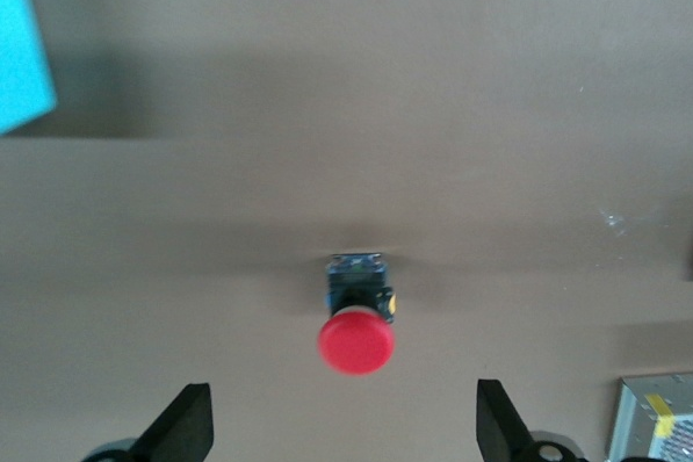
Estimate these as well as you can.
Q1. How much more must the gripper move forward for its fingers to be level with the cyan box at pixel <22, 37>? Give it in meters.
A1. 0.078

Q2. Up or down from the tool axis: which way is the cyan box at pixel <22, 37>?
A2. up

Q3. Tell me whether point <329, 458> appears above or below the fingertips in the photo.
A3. below

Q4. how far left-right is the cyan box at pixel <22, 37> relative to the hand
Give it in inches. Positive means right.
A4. -6.7

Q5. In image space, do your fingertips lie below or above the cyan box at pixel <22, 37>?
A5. below

